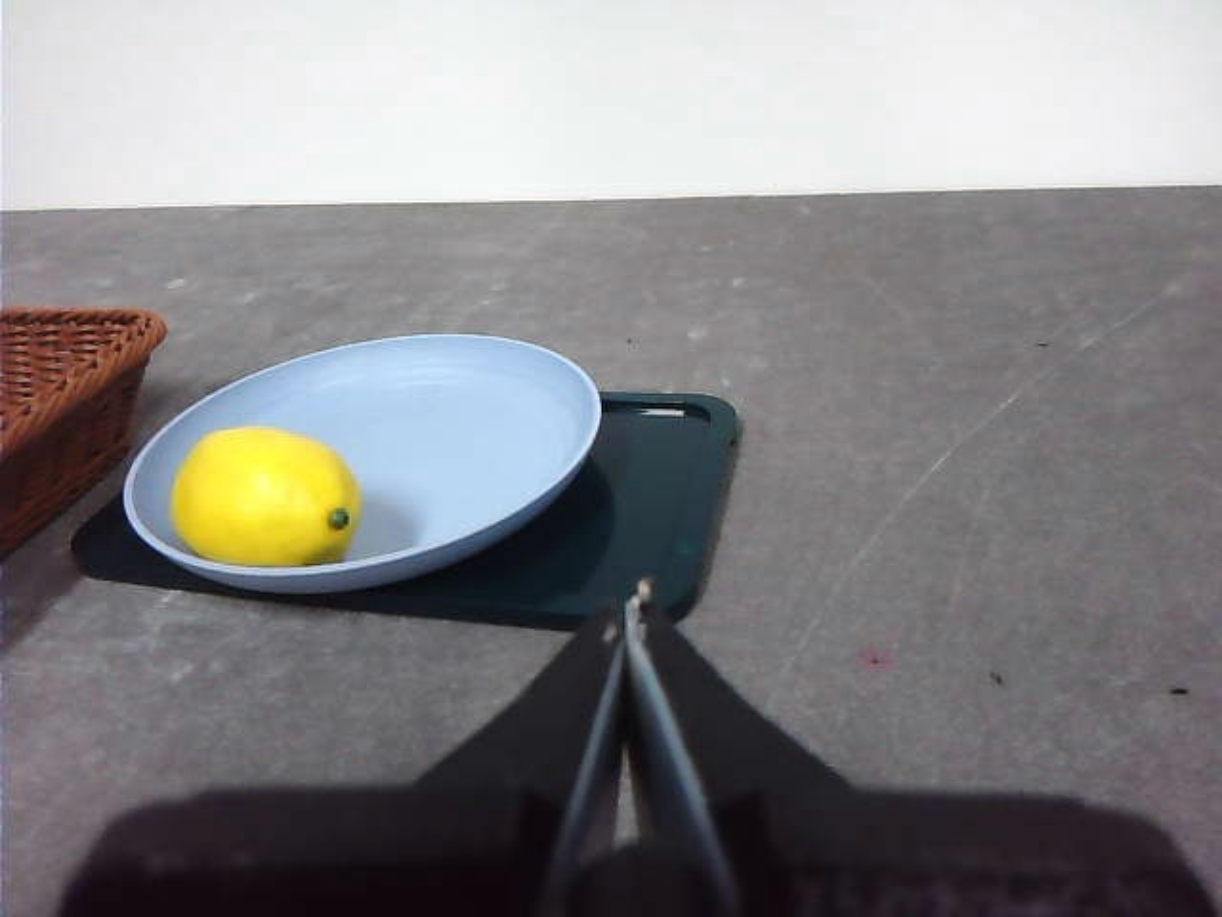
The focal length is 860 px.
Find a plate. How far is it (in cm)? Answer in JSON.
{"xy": [459, 432], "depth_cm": 41.2}
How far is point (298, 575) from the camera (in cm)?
29.6
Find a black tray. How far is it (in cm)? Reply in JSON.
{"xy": [638, 505], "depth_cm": 36.1}
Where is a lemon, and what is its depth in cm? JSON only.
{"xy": [264, 497], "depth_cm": 30.1}
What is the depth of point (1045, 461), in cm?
37.4
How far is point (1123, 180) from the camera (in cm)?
68.3
